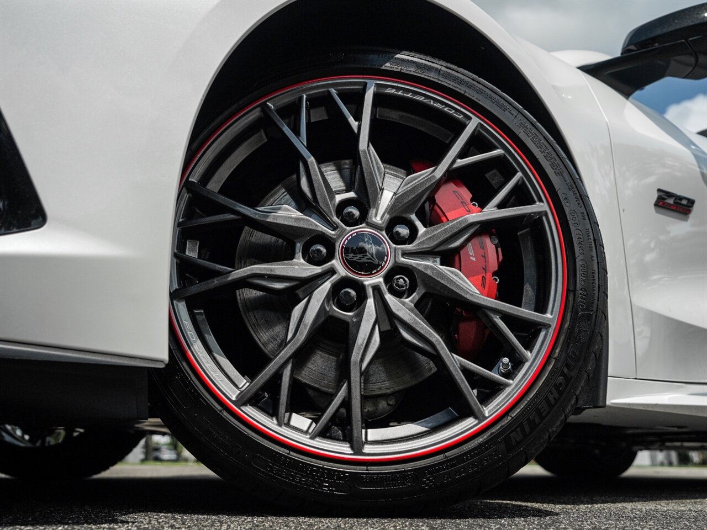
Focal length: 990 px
distance the tire near column 468, row 453 to the rim lip near column 474, row 428:
0.1 feet
the red brake caliper near column 466, row 258 ↔ the car wheel near column 378, row 287 distance:
0.5 feet
sensor-to-wheel spoke near column 259, row 278 distance:
4.3 feet
camera range to the surface at column 161, row 189:
3.9 feet
distance camera to the wheel center cap near column 364, row 253:
4.3 feet
the car wheel near column 378, row 287 z distance from camera:
4.3 feet
